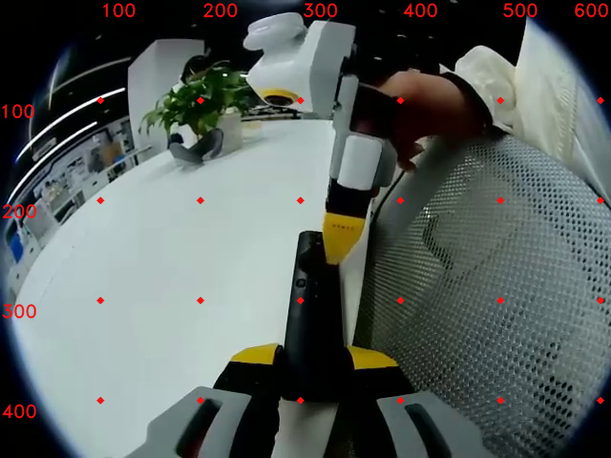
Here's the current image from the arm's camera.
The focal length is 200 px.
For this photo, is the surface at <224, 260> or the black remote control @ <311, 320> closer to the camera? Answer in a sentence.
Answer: The nearer one is the black remote control @ <311, 320>.
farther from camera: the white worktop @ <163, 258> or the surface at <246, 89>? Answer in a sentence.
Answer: It's the surface at <246, 89>.
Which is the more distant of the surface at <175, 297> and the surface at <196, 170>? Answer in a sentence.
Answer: I'd go with the surface at <196, 170>.
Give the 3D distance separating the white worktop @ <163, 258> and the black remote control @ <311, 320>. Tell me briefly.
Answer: Somewhere around 19.2 cm.
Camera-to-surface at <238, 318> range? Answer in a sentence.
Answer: The depth is 14.1 cm.
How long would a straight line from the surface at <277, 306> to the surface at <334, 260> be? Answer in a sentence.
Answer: That's roughly 5.8 cm.
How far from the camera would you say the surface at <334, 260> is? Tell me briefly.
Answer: About 14.6 cm.
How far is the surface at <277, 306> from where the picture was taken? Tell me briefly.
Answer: Maybe 15.2 cm.
